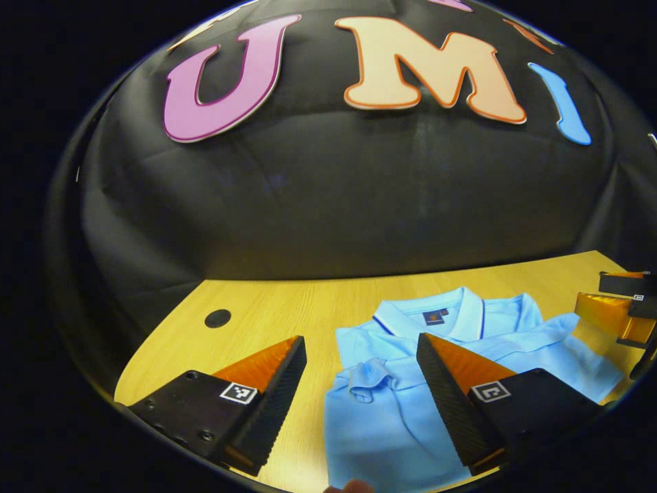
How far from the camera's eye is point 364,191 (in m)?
0.316

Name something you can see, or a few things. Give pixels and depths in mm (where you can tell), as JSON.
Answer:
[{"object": "wooden table", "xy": [267, 322], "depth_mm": 310}, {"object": "light blue polo shirt", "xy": [396, 417]}]

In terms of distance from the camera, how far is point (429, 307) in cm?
28.4

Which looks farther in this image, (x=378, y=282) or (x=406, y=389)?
(x=378, y=282)

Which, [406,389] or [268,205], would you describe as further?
[268,205]

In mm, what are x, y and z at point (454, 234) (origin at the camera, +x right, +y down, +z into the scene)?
(213, -25, 329)

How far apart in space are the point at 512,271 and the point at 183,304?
0.677 metres

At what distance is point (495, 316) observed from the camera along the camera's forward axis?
0.227m

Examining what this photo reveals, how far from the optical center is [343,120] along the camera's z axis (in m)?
0.268

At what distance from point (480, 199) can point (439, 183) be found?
85 mm

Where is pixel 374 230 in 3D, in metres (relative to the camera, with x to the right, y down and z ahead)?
(0.072, -0.030, 0.344)

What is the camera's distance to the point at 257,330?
293 millimetres

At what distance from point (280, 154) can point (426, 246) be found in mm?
292

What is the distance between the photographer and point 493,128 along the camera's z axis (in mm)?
234

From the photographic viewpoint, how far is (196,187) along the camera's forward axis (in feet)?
1.094

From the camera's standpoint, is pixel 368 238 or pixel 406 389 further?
pixel 368 238

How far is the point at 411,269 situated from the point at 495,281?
0.162 m

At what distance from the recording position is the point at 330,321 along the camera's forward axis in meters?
0.294
